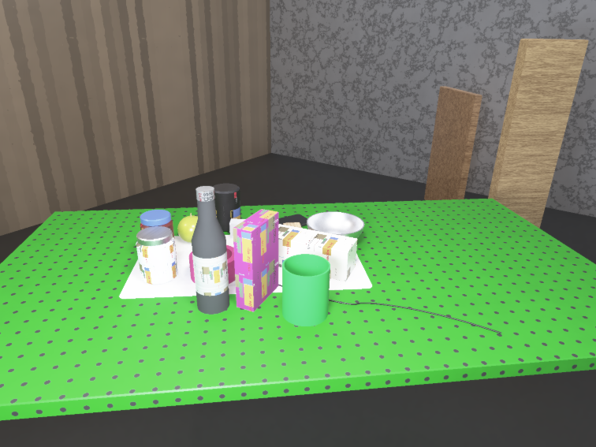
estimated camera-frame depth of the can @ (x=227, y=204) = 108.5 centimeters
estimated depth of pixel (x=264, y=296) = 82.2 centimeters
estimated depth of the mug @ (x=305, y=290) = 72.7 centimeters
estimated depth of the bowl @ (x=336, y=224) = 112.4 centimeters
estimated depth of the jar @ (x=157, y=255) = 84.3 centimeters
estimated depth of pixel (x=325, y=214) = 112.3 centimeters
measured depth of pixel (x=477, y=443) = 135.2 centimeters
